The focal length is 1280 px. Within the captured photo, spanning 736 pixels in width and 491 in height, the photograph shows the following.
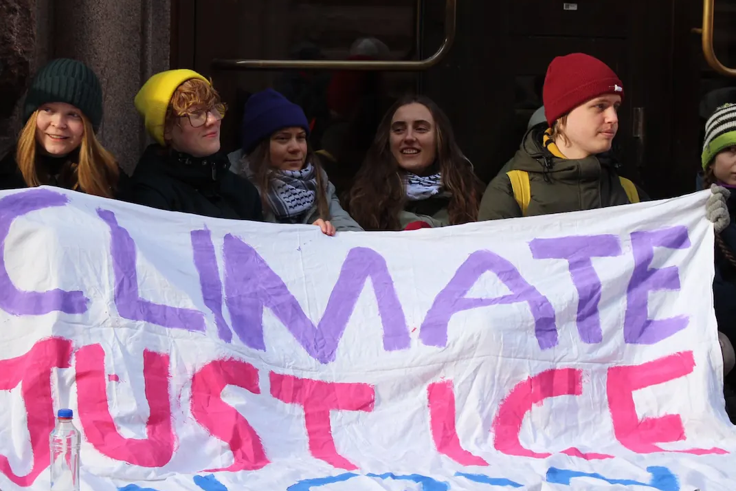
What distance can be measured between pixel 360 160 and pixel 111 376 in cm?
264

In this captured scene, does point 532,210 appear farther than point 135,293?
Yes

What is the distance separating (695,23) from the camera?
6722mm

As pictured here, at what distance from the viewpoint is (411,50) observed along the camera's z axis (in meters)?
6.33

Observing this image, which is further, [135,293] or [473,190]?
[473,190]

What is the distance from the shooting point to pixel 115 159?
208 inches

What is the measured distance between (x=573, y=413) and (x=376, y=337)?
2.44 feet

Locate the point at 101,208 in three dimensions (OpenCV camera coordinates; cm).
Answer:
(-94, -13, 450)

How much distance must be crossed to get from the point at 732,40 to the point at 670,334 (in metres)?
2.55

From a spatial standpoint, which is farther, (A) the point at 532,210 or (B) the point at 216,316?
(A) the point at 532,210

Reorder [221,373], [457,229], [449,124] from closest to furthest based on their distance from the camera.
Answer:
1. [221,373]
2. [457,229]
3. [449,124]

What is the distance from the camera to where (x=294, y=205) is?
5.46 m

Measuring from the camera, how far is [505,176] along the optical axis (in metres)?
5.26

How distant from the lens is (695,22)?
6722 millimetres

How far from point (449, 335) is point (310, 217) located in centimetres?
122

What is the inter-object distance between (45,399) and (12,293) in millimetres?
406

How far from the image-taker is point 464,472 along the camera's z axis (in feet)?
13.3

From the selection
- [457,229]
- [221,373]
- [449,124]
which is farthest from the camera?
[449,124]

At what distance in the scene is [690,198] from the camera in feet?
16.6

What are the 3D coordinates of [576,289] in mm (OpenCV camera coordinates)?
(780, 166, 4769)

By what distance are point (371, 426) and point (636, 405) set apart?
1018mm

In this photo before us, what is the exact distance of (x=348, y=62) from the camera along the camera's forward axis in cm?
617

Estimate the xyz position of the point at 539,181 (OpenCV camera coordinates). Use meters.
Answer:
(0.70, -0.26, 5.21)
